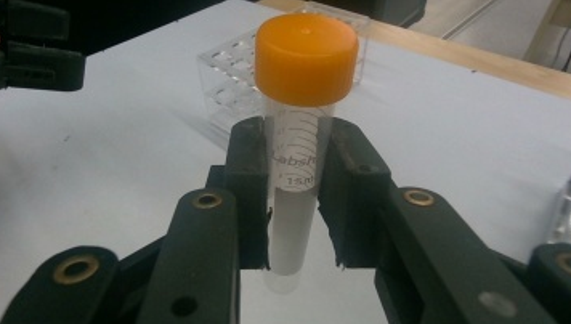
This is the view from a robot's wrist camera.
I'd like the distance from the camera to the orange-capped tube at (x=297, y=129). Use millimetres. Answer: approximately 77 mm
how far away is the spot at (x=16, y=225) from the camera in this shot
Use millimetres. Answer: approximately 260 mm
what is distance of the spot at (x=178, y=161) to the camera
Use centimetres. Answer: approximately 30.7 cm
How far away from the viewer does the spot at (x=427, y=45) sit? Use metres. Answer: approximately 0.494 m
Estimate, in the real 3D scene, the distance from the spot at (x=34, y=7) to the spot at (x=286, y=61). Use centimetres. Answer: approximately 29.0 cm
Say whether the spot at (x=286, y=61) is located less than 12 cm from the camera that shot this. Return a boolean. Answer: true
